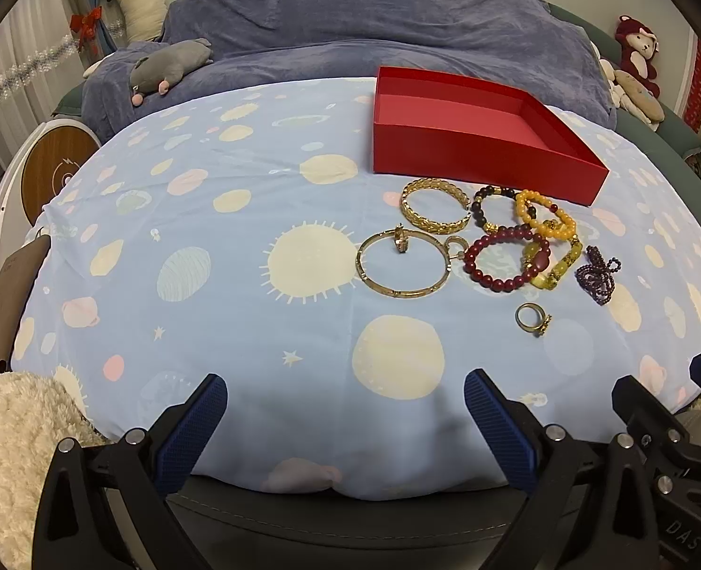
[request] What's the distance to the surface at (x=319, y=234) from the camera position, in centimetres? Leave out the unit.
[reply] 20.3
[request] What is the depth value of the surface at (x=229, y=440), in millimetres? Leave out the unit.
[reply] 124
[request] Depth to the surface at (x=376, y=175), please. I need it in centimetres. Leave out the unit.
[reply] 24.4
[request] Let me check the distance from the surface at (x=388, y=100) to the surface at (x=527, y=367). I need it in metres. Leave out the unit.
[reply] 0.385
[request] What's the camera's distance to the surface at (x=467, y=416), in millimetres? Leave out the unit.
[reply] 128
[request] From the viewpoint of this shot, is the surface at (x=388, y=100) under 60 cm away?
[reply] yes
